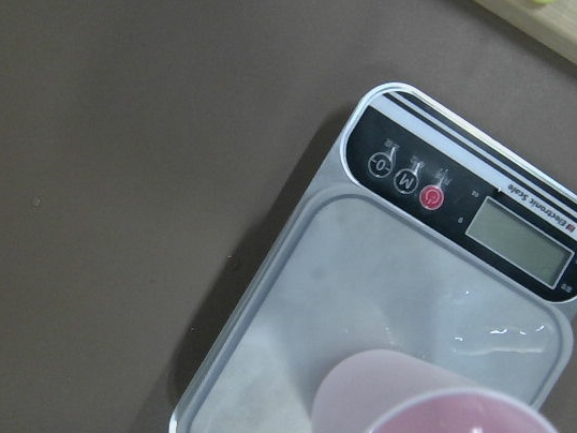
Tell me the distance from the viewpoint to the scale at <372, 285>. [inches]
About 8.7 in.
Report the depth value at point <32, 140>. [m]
Point <32, 140> sits about 0.237 m away.
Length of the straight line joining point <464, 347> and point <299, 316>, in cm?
About 7.7 cm apart.
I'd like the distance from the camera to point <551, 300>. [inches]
About 9.6 in.
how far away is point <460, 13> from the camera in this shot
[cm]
It's about 25.4 cm away.
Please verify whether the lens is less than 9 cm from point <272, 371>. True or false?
false
